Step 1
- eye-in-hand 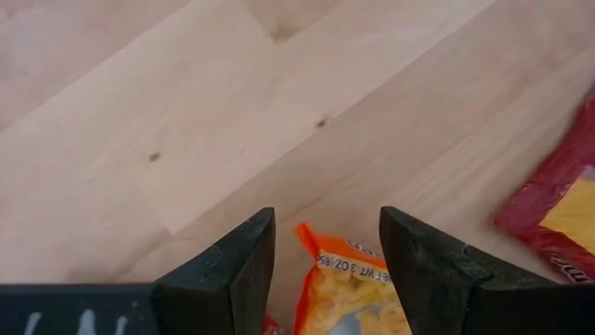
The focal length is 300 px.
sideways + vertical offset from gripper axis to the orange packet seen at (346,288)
Translate 0.8 cm right and 2.6 cm down.

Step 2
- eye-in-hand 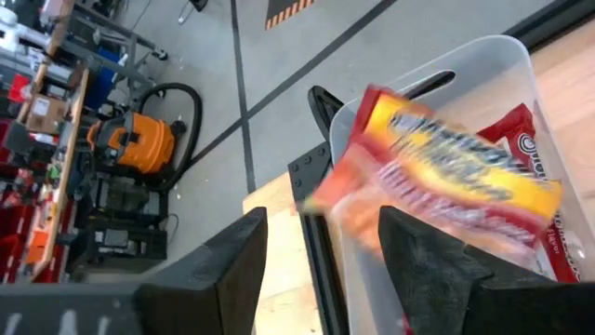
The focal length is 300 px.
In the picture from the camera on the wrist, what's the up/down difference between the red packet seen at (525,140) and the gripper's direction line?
Looks like 0.8 cm up.

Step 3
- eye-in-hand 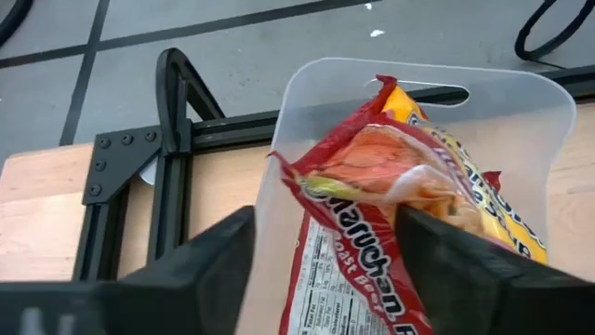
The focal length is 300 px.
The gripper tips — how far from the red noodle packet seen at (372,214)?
That's about 1.7 cm.

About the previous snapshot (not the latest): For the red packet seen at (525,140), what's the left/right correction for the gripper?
About 13.7 cm right, I think.

